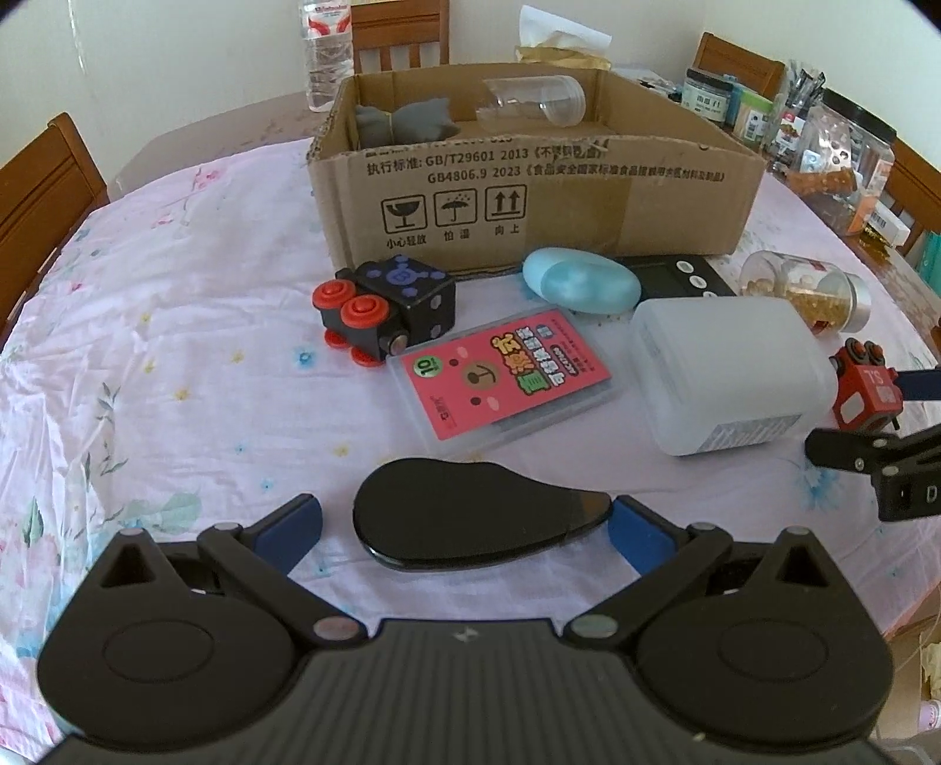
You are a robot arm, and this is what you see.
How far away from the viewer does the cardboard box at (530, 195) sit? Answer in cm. It's about 19 cm away.
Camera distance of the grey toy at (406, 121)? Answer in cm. Somewhere near 26 cm.
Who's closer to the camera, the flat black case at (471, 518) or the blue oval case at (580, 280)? The flat black case, by the look of it.
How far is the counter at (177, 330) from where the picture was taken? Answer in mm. Estimated at 202 mm.
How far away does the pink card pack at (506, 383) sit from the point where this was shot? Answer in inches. Approximately 7 in.
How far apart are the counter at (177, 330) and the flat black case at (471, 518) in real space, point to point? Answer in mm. 190 mm
